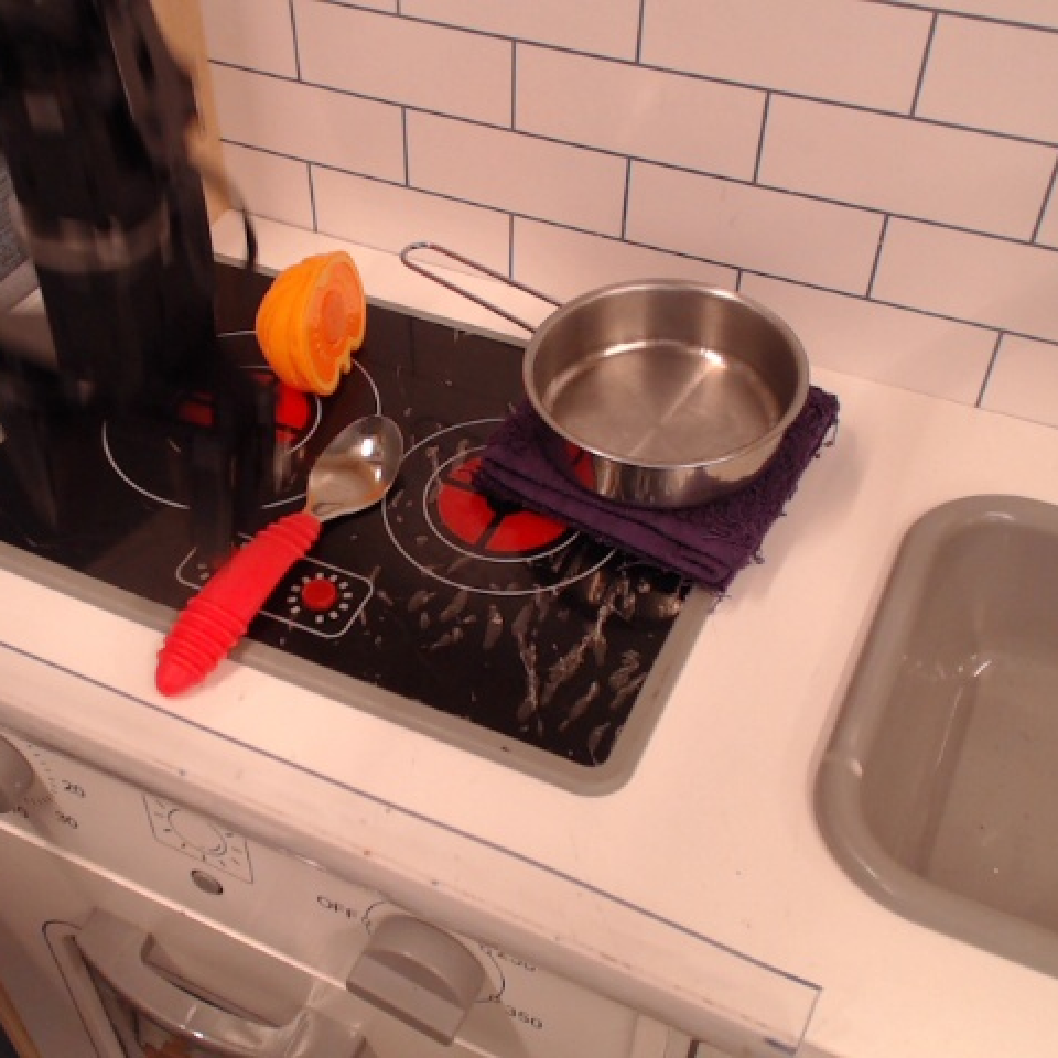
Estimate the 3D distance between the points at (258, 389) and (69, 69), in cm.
9.4
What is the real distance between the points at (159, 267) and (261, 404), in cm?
4.6
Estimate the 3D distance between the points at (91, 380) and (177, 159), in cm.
6.7
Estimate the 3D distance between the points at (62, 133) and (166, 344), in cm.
7.2
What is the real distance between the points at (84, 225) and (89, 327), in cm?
3.2
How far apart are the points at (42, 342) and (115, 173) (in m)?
0.07
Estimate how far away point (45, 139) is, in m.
0.33
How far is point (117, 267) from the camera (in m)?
0.35
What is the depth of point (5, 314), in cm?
39.5
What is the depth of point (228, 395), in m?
0.37
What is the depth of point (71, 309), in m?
0.36
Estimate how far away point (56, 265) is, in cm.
34.2
